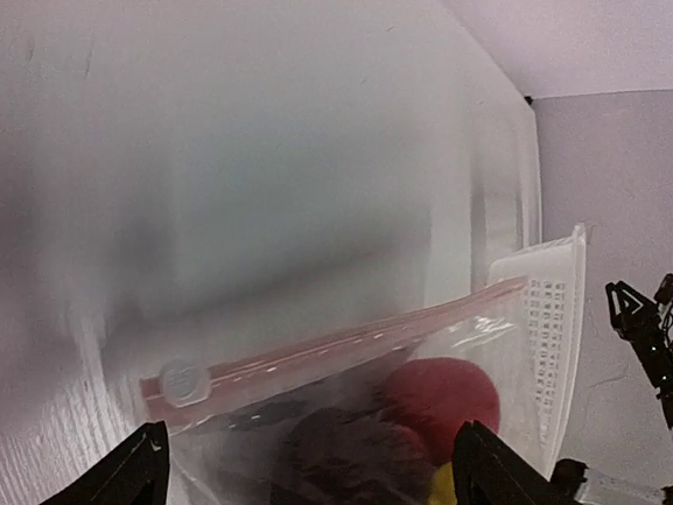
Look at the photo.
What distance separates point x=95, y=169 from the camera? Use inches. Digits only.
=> 4.4
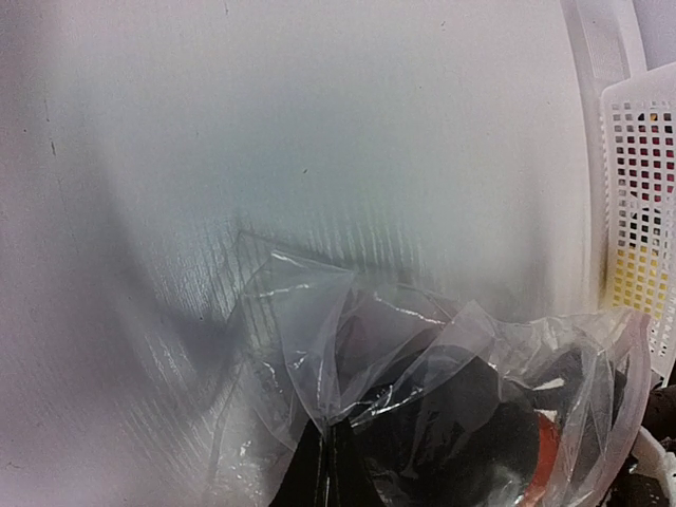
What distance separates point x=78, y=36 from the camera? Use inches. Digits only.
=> 3.0
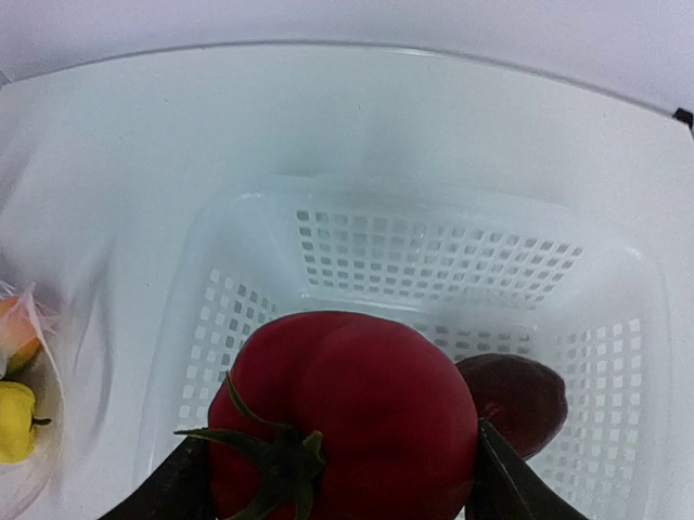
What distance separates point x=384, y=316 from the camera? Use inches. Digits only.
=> 10.8
